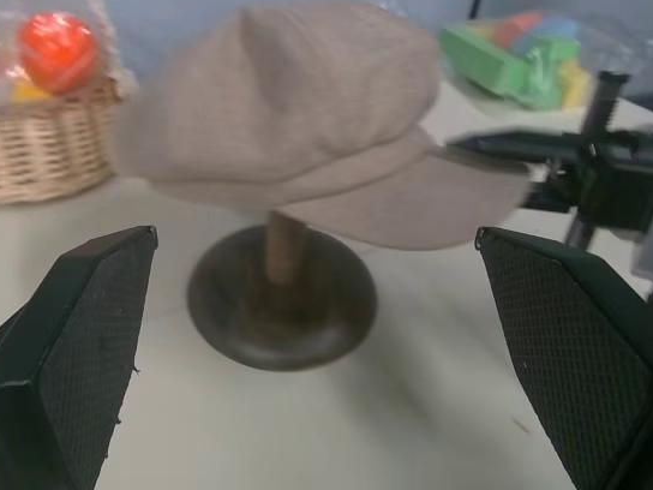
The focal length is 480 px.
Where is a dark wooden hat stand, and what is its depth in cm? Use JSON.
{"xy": [280, 298], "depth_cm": 36.3}
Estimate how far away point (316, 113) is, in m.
0.218
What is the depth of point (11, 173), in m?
0.449
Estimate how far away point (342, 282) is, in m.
0.379
